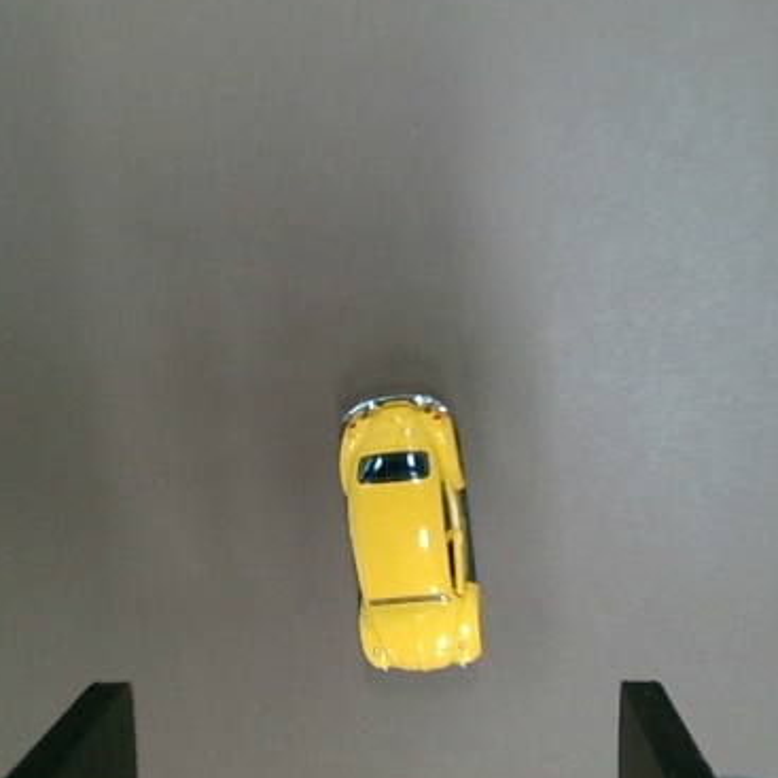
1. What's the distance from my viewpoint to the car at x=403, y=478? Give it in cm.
approx. 29.2 cm
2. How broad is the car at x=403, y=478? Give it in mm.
approx. 45 mm
